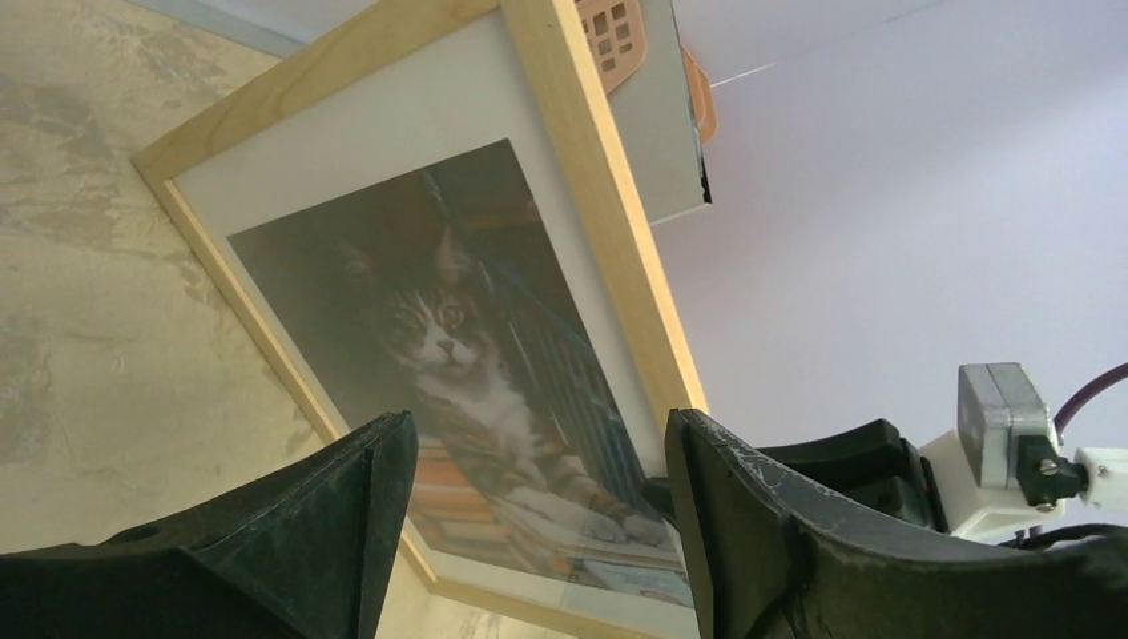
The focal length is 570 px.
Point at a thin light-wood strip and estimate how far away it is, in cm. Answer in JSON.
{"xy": [546, 29], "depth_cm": 19.2}
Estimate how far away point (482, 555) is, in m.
0.45
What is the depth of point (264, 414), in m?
0.42
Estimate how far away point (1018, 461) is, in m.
0.22
